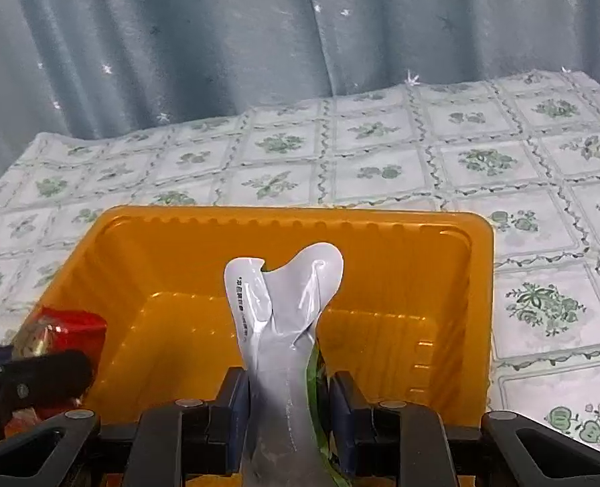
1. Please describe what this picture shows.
A black gripper holds a silvery pouch with green areas in front of an orange-yellow plastic container on a table covered with a floral cloth, with a blue-grey curtain behind it and a red package at the left.
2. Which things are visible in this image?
A silvery pouch with green areas, a red package, an orange-yellow plastic container, a floral tablecloth, a blue-grey curtain and black gripper parts are visible.
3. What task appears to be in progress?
A gripper appears to be moving a pouch into or out of a plastic container.
4. Order the point at (x=371, y=105) and the point at (x=426, y=453) by distance to the camera: which is closest?
The point at (x=426, y=453)
5. Does the gap between the lens and the silver-green pouch seen at (x=284, y=335) exceed 7.5 inches? (Y/N)
N
